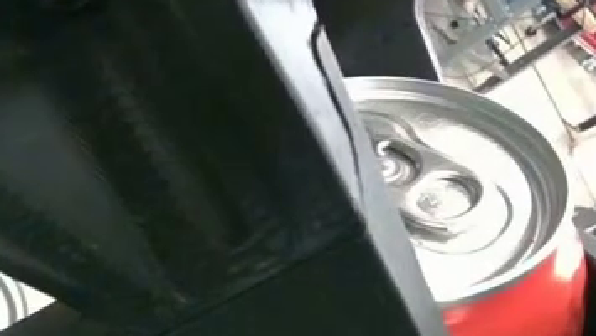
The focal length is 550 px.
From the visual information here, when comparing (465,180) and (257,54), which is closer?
(257,54)

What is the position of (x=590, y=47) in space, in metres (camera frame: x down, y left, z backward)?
(-1.059, -2.579, -4.618)

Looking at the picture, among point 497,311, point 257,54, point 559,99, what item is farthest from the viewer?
point 559,99

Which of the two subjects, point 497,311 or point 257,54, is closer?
point 257,54

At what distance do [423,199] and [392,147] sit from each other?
12mm

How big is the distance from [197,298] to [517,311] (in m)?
0.040

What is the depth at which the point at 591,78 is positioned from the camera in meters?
4.411

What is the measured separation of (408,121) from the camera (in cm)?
8.8

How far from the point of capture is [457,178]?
3.10 inches

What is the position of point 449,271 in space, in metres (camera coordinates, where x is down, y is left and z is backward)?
(0.013, -0.019, -0.068)

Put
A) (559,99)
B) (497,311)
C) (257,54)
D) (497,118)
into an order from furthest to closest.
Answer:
(559,99) → (497,118) → (497,311) → (257,54)

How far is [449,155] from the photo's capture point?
0.082m

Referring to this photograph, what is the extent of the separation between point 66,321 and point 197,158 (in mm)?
35

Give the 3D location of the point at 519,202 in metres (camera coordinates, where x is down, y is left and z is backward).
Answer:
(0.005, -0.031, -0.075)

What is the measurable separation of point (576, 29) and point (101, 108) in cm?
338.0

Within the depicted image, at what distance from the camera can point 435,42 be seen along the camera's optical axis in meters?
3.331

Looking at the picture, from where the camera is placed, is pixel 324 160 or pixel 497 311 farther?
pixel 497 311

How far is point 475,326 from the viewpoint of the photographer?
66 millimetres

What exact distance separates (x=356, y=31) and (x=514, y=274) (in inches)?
3.06

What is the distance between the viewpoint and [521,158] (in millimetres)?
80

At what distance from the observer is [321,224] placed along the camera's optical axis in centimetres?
4.7

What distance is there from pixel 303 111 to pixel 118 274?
0.026 metres

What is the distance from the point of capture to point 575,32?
2959 mm
